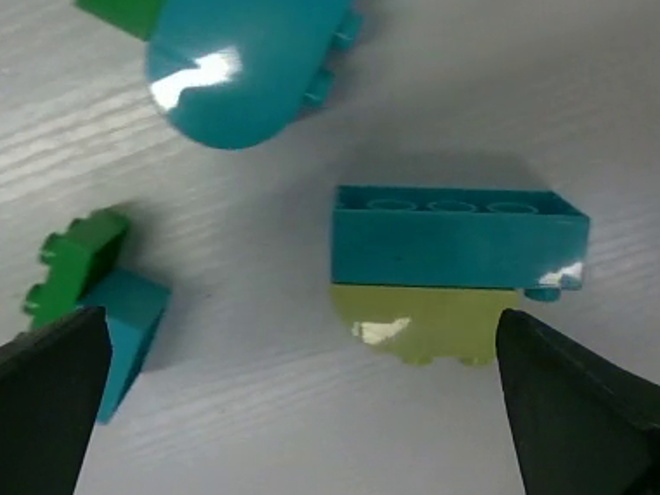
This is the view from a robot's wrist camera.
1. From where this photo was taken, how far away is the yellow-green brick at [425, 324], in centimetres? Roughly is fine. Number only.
17
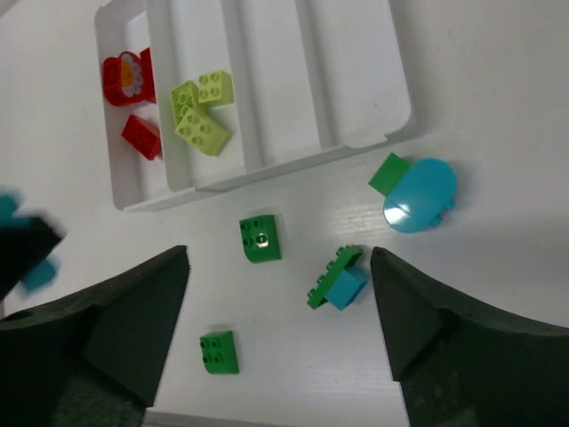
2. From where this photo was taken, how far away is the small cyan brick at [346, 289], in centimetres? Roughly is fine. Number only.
30
